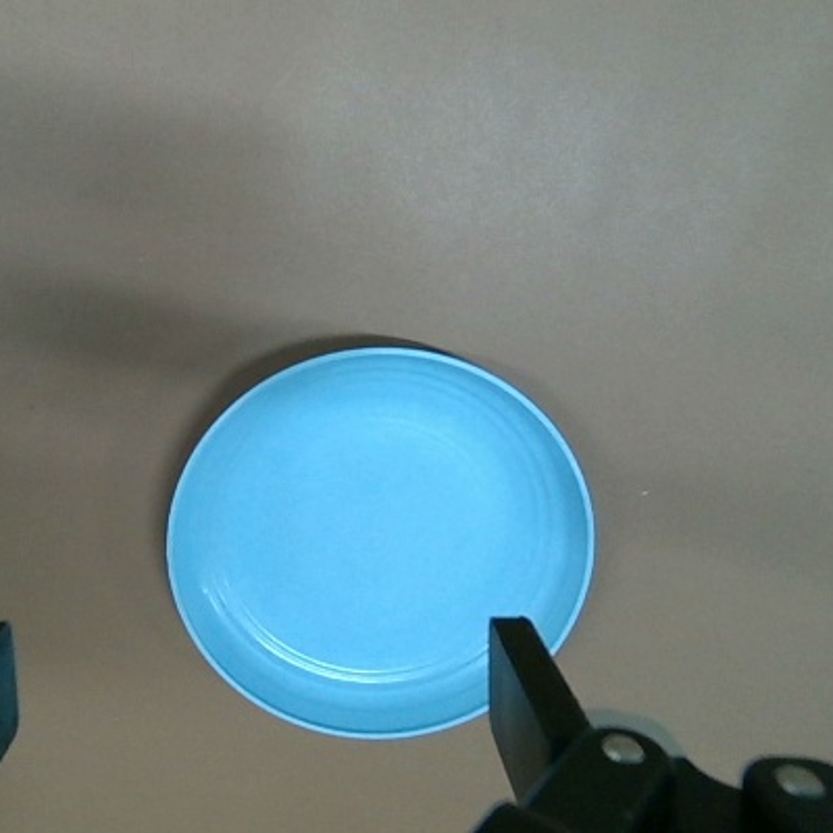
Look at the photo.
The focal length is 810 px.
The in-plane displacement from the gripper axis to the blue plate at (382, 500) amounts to 5 centimetres to the right and 5 centimetres down.
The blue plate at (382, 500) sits 23 centimetres from the gripper's fingertips.
